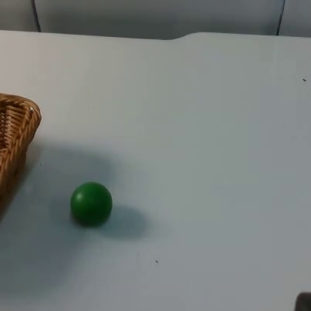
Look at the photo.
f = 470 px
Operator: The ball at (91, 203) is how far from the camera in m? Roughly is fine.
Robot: approximately 0.47 m
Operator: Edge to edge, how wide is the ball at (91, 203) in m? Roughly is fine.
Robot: approximately 0.04 m
